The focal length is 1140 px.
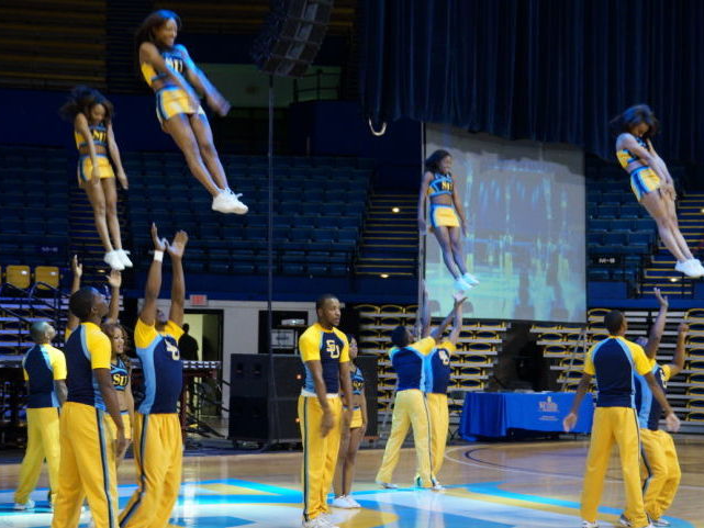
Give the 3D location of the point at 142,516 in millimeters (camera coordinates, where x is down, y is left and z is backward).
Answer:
(1557, 1293, -7052)

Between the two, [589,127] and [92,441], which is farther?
[589,127]

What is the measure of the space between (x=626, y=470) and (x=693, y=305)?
12.3 m

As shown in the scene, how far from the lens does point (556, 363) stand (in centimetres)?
2148

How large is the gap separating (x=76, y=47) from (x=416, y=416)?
55.6ft

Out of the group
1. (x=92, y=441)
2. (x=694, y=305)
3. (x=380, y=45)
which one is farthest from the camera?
(x=694, y=305)

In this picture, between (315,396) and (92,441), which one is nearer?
(92,441)

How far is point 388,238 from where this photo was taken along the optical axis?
73.2 feet

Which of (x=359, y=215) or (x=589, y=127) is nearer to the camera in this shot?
(x=589, y=127)

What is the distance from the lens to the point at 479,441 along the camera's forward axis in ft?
61.6

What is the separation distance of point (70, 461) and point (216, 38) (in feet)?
66.8

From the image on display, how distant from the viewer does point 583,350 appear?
2096cm

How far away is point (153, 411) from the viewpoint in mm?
7079

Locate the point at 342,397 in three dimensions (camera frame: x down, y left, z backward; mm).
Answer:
(1107, 82, -9461)

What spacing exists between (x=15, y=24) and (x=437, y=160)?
17323mm

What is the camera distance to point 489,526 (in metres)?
9.32

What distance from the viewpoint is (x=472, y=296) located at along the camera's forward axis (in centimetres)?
1711

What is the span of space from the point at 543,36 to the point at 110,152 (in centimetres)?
1115

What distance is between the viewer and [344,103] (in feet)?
83.1

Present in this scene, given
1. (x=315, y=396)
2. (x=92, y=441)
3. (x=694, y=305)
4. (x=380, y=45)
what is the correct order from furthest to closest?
(x=694, y=305) → (x=380, y=45) → (x=315, y=396) → (x=92, y=441)

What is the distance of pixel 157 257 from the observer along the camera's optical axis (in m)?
6.79

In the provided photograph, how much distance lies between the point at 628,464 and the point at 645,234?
13606 millimetres

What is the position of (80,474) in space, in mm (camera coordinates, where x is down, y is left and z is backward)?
(1226, 1578, -6652)
